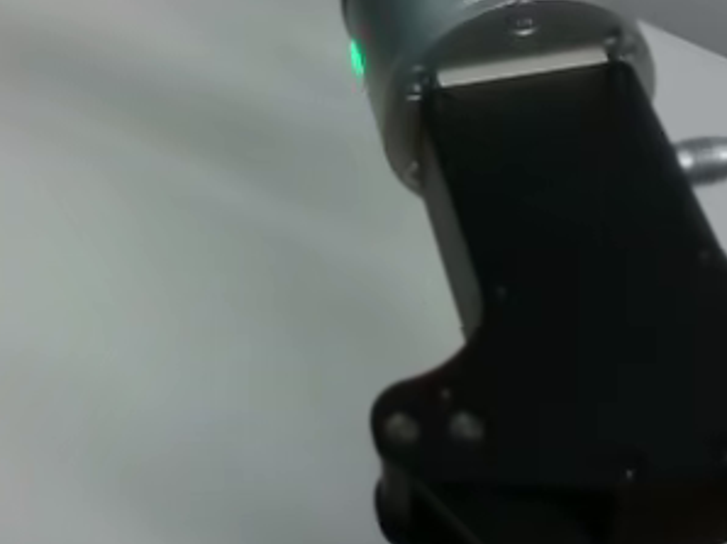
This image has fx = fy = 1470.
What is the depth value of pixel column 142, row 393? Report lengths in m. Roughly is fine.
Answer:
about 0.42 m
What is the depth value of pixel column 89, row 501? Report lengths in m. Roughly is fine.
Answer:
about 0.38 m
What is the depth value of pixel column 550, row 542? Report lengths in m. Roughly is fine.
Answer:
about 0.23 m
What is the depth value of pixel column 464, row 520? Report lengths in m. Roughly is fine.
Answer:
about 0.23 m
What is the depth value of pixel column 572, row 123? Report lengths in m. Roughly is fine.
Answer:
about 0.28 m
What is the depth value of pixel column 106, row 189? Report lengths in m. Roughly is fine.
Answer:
about 0.48 m
